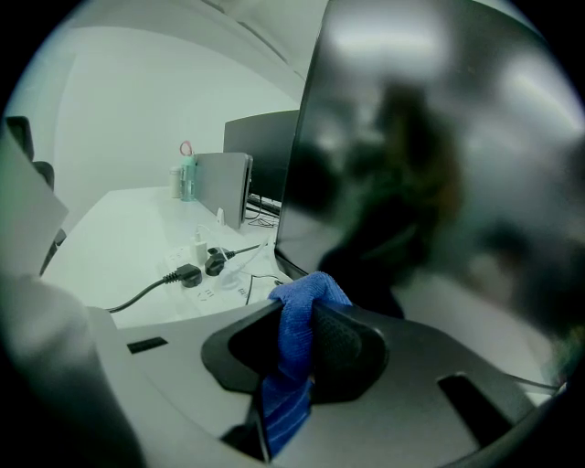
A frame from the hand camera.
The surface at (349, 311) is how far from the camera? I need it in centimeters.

Around 7.6 centimeters.

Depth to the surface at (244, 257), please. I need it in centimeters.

Maybe 31.7 centimeters.

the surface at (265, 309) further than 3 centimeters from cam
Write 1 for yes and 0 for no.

1

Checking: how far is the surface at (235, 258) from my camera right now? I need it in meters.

Around 0.298 meters.

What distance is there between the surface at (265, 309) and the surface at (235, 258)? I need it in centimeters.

Best guess: 24.7 centimeters.

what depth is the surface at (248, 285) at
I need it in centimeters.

22.5 centimeters, roughly.

